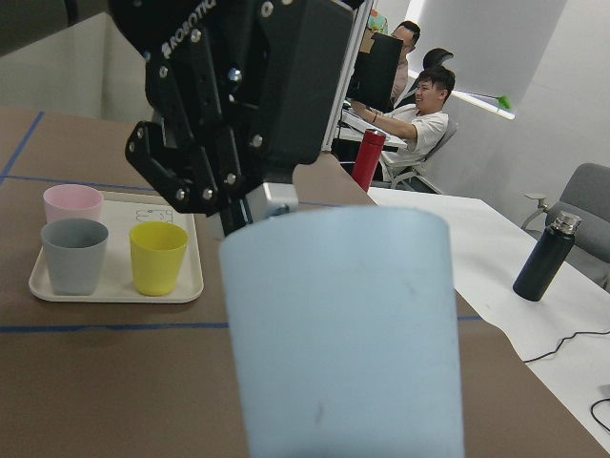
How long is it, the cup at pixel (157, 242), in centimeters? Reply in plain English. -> Measured along its longest side, the cup at pixel (157, 242) is about 10.2 centimeters.
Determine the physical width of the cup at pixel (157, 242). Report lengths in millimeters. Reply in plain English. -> The cup at pixel (157, 242) has a width of 66 millimeters.
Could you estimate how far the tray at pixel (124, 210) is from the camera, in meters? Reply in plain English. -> Looking through the camera, the tray at pixel (124, 210) is about 0.793 meters away.
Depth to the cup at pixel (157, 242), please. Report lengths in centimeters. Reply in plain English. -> The distance from the camera to the cup at pixel (157, 242) is 62.6 centimeters.
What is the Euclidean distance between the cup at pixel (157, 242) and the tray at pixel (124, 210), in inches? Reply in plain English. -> The 3D distance between the cup at pixel (157, 242) and the tray at pixel (124, 210) comes to 8.3 inches.
